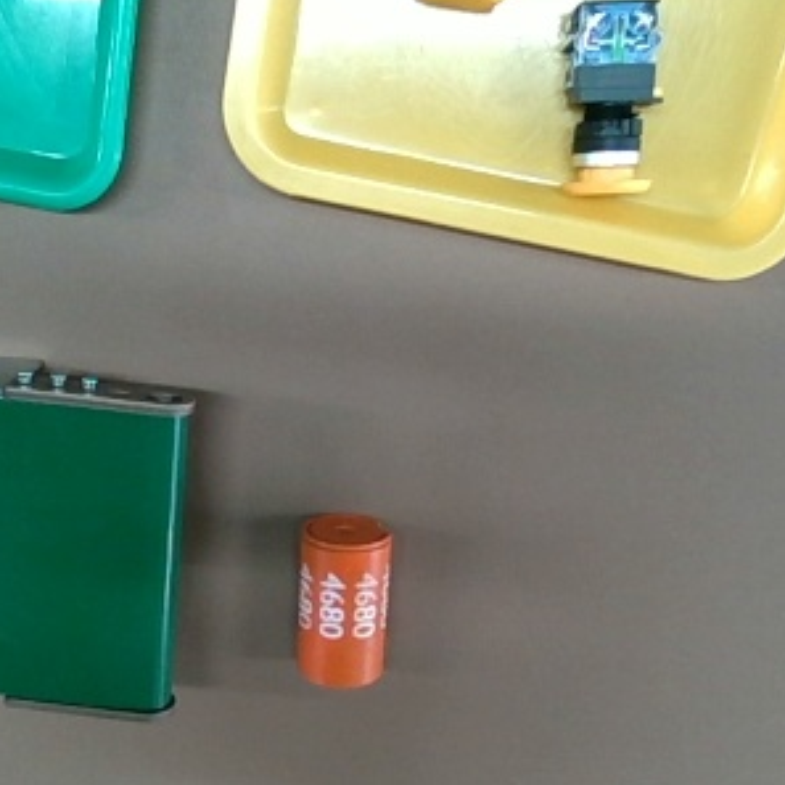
The physical width of the cylinder seen at 342,553 comes out to 4.5 cm.
The estimate for the length of the cylinder seen at 342,553 is 8.9 cm.
Measured from the camera, the yellow tray is 46.3 cm away.
The cylinder seen at 342,553 has a depth from the camera of 50.0 cm.
